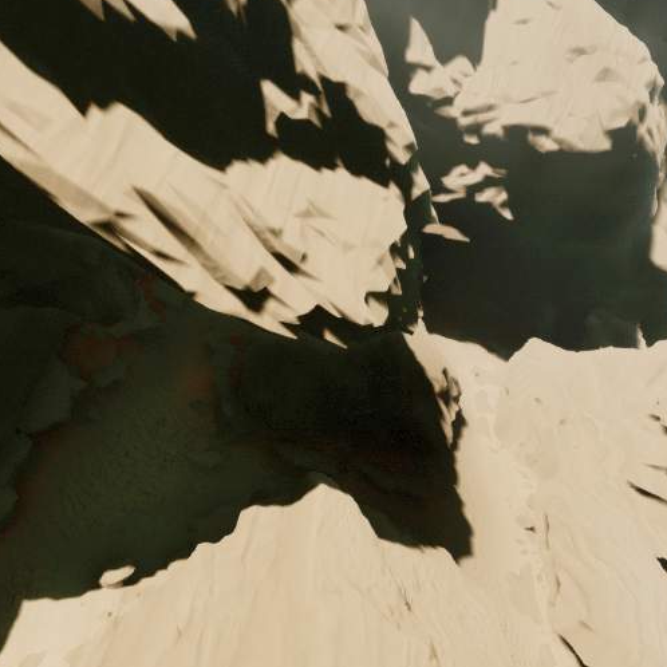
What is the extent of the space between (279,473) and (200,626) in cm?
1355

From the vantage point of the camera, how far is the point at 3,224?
14727 mm

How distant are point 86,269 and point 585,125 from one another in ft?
191

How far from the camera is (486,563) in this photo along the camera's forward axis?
28470 mm

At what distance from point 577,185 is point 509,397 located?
116 ft

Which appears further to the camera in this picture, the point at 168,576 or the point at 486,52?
the point at 486,52

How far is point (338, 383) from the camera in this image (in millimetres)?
28238

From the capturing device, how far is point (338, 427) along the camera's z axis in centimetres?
3000

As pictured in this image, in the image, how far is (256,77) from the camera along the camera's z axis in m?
15.0

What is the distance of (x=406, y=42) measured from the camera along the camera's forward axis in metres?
52.0

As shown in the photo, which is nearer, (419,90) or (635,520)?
(635,520)

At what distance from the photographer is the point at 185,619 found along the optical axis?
12866 mm

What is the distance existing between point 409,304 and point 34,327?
51.8 feet

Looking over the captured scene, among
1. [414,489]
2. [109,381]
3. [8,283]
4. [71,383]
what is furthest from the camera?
[414,489]

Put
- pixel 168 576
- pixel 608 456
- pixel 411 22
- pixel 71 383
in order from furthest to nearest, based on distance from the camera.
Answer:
pixel 411 22
pixel 608 456
pixel 71 383
pixel 168 576

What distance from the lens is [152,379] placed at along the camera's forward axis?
27632mm

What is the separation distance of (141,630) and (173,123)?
1569cm

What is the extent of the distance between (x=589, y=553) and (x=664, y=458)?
36.0ft

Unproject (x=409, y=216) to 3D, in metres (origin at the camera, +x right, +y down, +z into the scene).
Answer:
(3.52, -5.27, 19.89)

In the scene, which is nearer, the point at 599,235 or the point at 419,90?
the point at 419,90

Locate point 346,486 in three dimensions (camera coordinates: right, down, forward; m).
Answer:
(0.90, 10.32, 27.86)

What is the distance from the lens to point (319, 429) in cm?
2907

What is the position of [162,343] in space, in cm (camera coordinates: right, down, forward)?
(-1186, 86, 3085)
